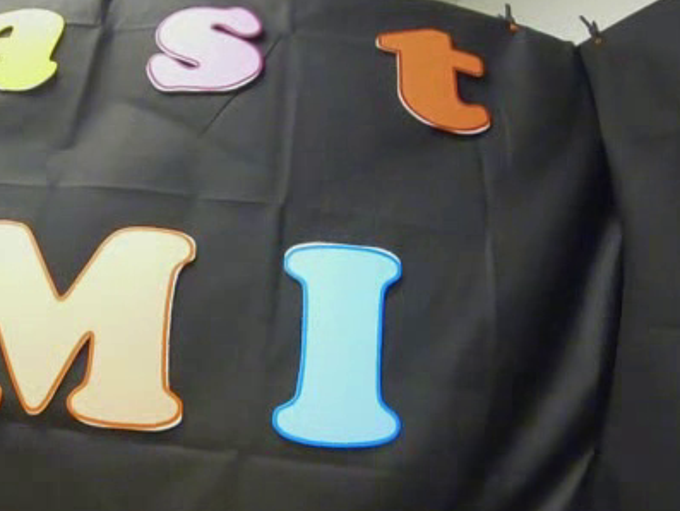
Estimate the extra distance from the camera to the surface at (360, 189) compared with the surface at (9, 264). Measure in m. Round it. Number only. 0.18
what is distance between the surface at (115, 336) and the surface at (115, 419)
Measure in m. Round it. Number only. 0.13
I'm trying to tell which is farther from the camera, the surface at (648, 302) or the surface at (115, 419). surface at (648, 302)
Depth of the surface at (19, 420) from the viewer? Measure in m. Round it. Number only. 0.60
